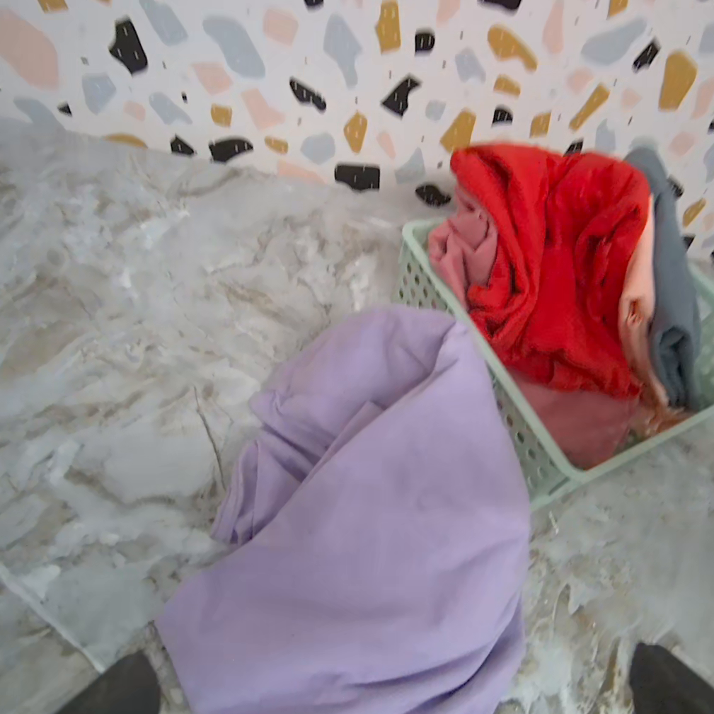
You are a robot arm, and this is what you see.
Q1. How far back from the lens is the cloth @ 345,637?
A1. The image puts the cloth @ 345,637 at a depth of 284 mm.

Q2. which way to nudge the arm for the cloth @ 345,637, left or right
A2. The side of the gripper that the cloth @ 345,637 is on is the left.

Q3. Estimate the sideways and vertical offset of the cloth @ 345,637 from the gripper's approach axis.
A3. Aligning the claw with the cloth @ 345,637 in the gripper's own frame takes 27 mm to the left and 153 mm down.

